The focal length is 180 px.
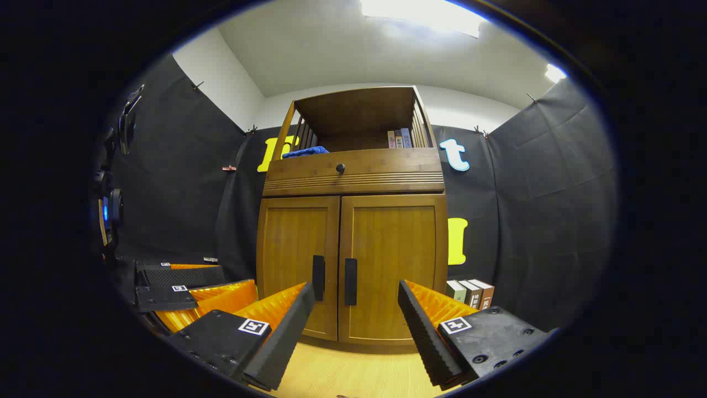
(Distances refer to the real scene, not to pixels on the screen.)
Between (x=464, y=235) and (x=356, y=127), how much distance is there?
97.9 centimetres

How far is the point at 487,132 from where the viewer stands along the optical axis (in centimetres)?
104.4

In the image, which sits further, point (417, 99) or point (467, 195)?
point (467, 195)

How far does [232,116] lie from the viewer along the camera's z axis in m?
1.371

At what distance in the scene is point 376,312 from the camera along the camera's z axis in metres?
0.387

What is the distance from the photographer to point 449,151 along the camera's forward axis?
3.375 ft

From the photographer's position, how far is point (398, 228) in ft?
1.409

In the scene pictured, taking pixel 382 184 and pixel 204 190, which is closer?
pixel 382 184

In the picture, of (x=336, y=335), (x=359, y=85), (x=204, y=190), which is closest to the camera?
(x=336, y=335)

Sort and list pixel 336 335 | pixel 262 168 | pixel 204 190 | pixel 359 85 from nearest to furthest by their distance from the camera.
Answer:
pixel 336 335 → pixel 204 190 → pixel 262 168 → pixel 359 85

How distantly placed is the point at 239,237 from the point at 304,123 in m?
0.904

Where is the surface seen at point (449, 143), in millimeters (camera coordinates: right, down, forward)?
(659, -468, 1045)

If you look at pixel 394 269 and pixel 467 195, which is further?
pixel 467 195

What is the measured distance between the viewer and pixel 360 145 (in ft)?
3.179

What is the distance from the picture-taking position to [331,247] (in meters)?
0.458

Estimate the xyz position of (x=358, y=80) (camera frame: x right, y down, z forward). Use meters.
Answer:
(0.043, -1.794, 1.764)

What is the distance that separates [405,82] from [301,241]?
94.28 inches

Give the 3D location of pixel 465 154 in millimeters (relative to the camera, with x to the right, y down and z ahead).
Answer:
(775, -387, 1024)

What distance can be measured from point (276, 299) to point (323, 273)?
1.106ft

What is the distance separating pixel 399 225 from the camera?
0.430 m

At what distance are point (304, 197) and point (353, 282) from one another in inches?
12.01

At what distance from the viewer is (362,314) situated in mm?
393

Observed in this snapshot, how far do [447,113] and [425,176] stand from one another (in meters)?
1.636
